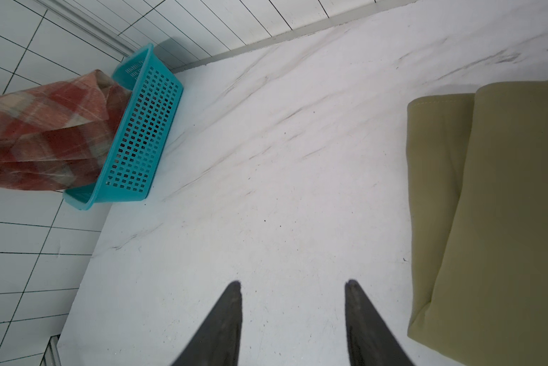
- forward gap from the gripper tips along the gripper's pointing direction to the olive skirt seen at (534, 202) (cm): 6
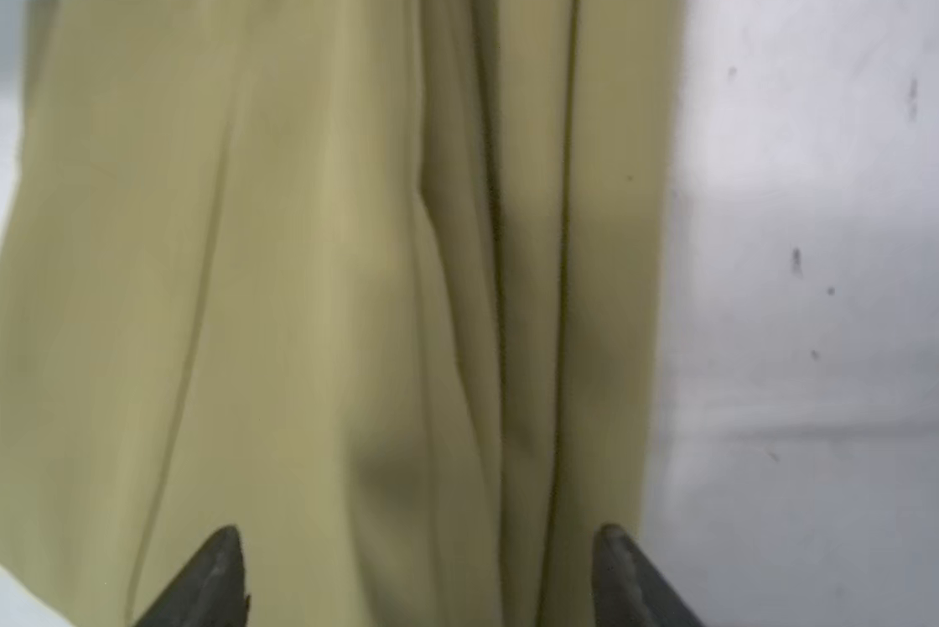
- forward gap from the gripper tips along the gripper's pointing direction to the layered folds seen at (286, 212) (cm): 7
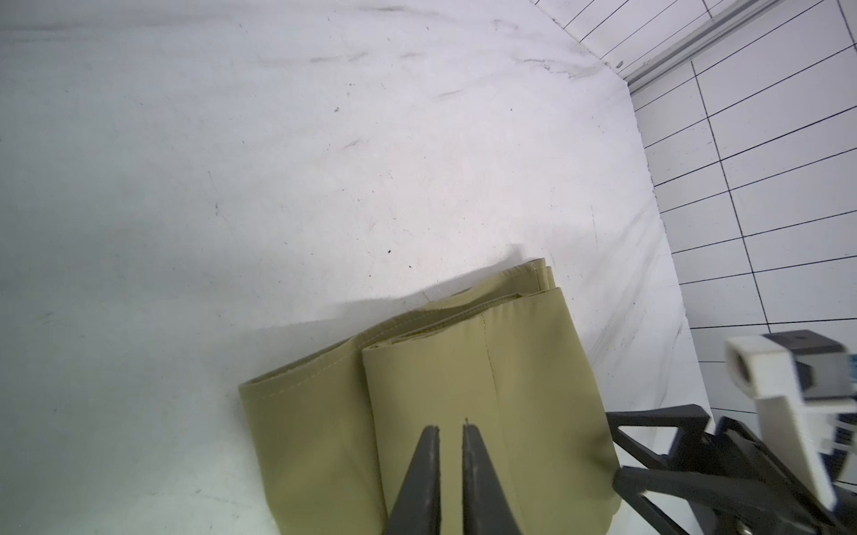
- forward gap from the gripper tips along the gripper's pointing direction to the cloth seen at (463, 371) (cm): 8
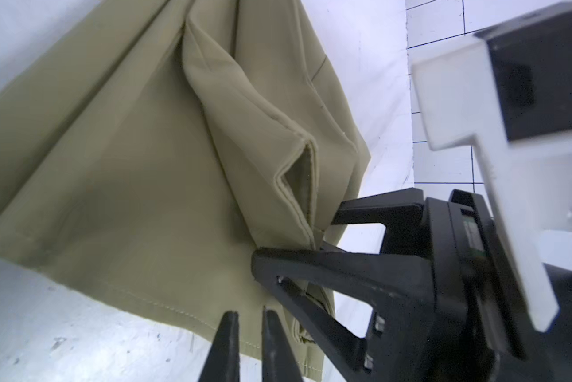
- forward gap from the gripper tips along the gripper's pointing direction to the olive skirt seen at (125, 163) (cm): 5
